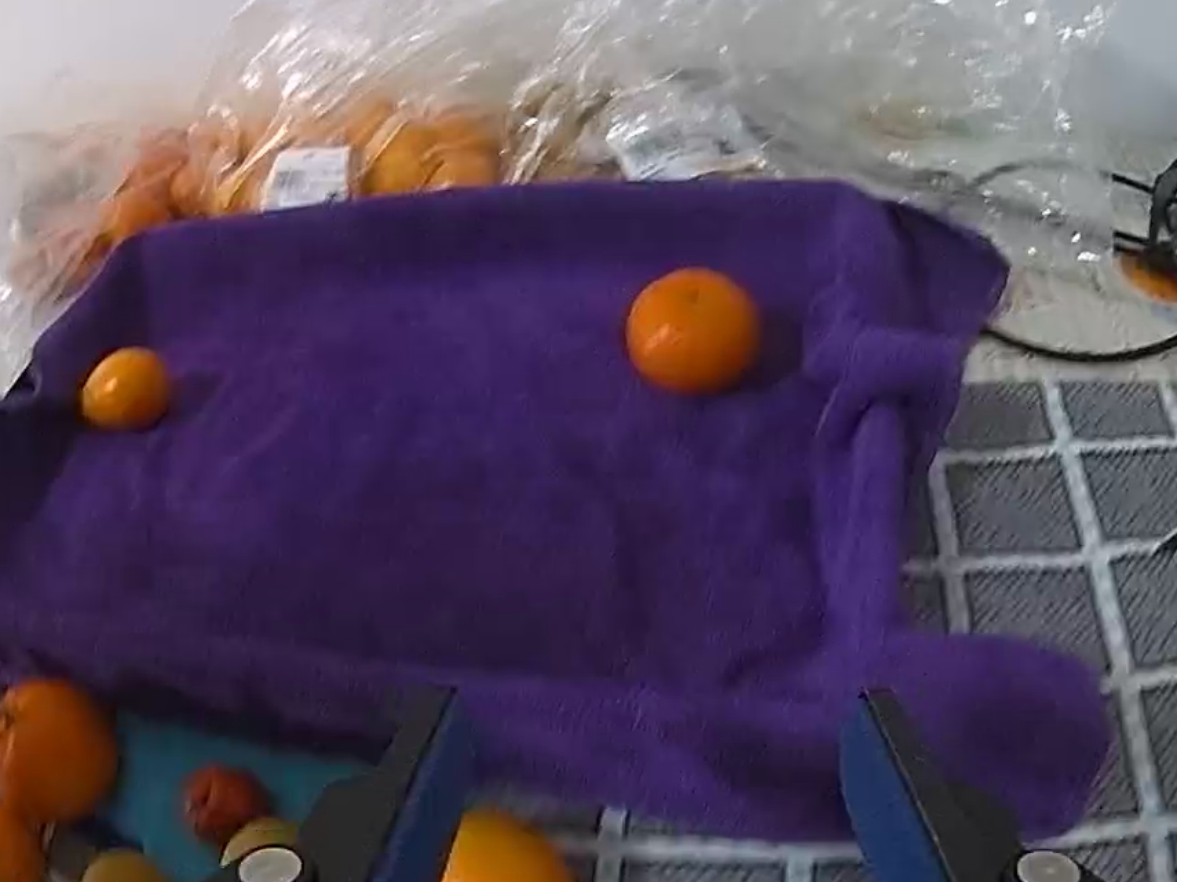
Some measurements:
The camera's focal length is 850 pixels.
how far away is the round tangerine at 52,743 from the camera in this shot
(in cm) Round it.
18

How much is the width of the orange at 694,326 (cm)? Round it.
4

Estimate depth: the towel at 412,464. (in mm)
261

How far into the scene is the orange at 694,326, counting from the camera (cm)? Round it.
25

